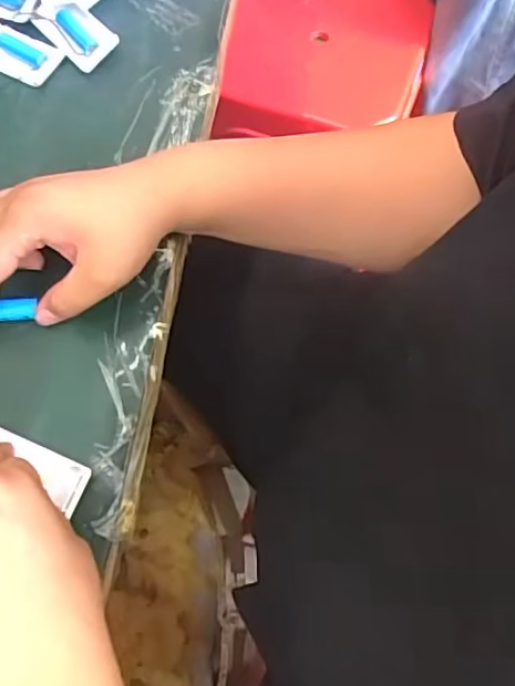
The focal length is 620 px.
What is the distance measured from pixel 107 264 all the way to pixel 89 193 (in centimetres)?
4.5

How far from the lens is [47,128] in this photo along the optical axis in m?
0.455

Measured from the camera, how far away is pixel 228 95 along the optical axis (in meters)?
0.806

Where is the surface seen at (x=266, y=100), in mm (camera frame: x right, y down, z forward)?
(12, -330, 799)

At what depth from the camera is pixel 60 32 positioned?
473 millimetres

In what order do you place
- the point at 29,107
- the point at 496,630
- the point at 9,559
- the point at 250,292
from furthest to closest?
the point at 250,292 → the point at 29,107 → the point at 9,559 → the point at 496,630

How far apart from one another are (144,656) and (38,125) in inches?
22.70

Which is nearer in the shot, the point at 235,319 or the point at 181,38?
the point at 181,38

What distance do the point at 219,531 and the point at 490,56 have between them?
2.352 ft

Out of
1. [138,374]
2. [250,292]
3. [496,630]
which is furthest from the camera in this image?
[250,292]

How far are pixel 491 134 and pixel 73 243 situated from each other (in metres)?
0.271

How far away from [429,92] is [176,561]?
733mm

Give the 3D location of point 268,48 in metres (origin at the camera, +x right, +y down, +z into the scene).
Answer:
(0.015, -0.410, 0.808)

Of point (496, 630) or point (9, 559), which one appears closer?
point (496, 630)

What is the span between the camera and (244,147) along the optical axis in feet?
1.321

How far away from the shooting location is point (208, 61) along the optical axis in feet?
1.548

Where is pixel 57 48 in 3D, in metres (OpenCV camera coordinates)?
(-0.164, -0.242, 0.470)

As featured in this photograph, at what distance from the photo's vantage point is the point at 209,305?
56.8 cm

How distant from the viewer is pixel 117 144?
1.482 ft

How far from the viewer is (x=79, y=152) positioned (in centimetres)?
45.3

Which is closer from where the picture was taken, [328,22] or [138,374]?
[138,374]

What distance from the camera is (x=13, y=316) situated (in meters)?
0.405

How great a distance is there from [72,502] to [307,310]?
27.4cm
